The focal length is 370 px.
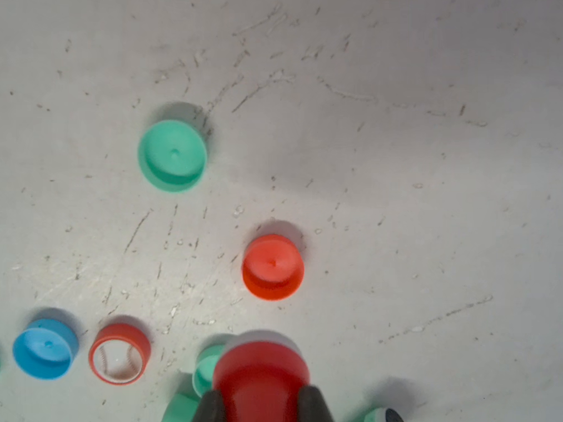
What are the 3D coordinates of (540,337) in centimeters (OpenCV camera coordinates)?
(12.3, 5.6, 19.0)

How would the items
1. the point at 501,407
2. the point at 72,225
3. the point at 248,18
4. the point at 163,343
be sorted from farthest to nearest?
the point at 501,407 > the point at 163,343 > the point at 72,225 > the point at 248,18

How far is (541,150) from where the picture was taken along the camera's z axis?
159 mm

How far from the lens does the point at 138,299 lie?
0.548ft

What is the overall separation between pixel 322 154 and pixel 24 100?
11.7cm

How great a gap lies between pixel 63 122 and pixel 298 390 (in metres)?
0.124

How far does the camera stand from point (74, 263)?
0.159 metres

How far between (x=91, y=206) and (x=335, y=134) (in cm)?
10.4

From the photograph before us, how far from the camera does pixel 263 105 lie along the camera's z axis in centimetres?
14.4

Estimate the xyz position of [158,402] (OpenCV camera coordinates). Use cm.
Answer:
(-6.2, 8.9, 18.7)

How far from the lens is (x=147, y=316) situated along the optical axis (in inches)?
6.71

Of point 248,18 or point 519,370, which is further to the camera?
point 519,370

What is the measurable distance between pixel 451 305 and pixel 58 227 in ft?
0.584

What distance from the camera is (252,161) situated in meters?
0.150

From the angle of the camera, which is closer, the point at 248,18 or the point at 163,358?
the point at 248,18

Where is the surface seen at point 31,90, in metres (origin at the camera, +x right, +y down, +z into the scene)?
(-0.096, -0.043, 0.135)

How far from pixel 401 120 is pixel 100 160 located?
0.121 meters

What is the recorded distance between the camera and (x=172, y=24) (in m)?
0.132

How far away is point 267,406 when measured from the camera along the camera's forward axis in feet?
0.285

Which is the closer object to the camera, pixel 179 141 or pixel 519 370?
pixel 179 141

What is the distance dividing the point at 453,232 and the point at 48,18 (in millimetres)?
179

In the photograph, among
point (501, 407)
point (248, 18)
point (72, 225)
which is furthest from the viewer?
point (501, 407)

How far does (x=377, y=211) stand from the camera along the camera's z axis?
0.162m
